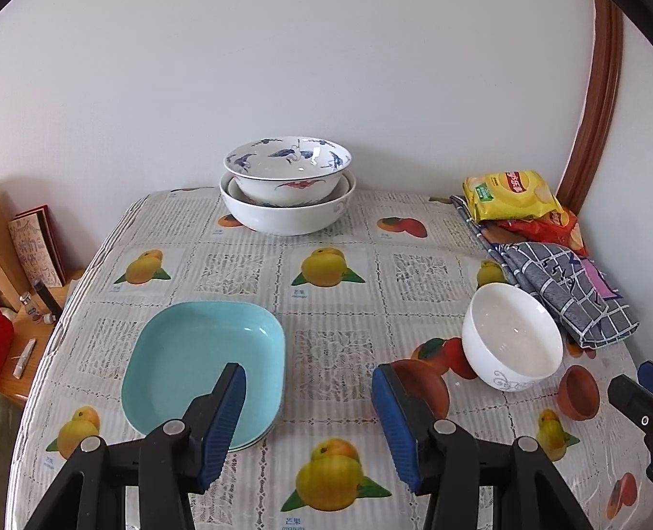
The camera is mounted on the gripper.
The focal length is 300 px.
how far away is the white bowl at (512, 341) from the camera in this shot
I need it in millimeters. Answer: approx. 290 mm
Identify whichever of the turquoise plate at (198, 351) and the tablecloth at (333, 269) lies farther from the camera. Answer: the tablecloth
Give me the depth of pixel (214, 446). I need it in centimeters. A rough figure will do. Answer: approx. 7 cm
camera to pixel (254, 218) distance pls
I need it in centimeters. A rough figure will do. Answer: approx. 36 cm
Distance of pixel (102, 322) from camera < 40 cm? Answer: yes
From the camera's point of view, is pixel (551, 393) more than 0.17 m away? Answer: yes
